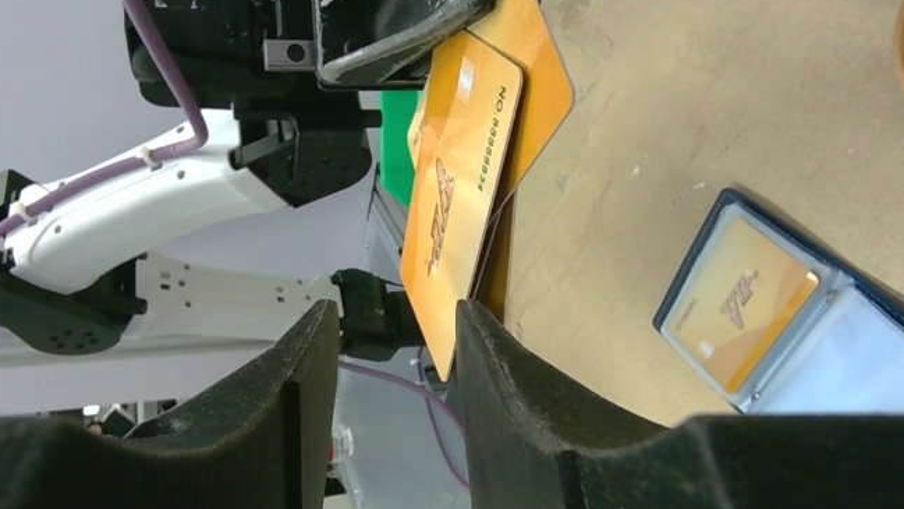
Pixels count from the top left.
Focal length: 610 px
Taken left-right from the claw, the yellow VIP credit card at [463, 124] is located 1.7 centimeters right.
Taken left-right from the claw, the gold credit card at [741, 299] is located 18.2 centimeters right.
Taken left-right from the claw, the card holder at [844, 292] is located 20.3 centimeters right.
